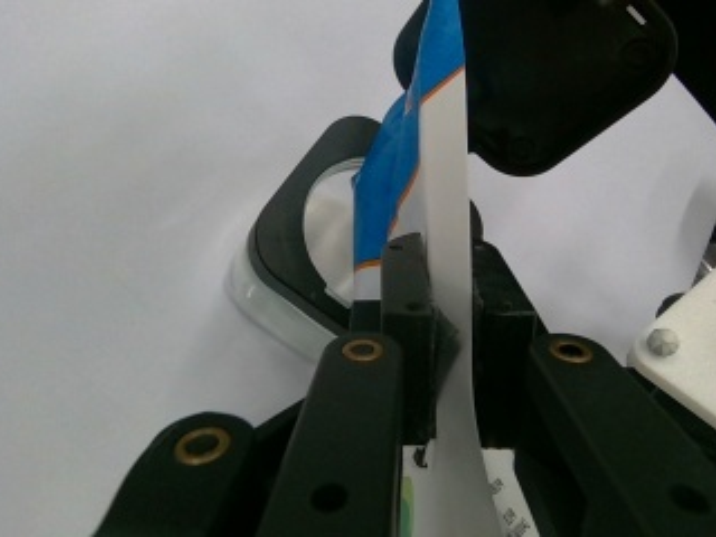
The distance from the camera to point x=538, y=444 is 74 millimetres.
Relative to the camera, point x=23, y=148 sits at a depth of 214 millimetres.
Looking at point x=356, y=23 and point x=25, y=428, the one further back is point x=356, y=23.
As far as I can tell, point x=361, y=151 is 178 millimetres from the camera.
The depth of point x=3, y=374 is 193 millimetres.
The camera is separated from point x=164, y=63 by 245 millimetres.
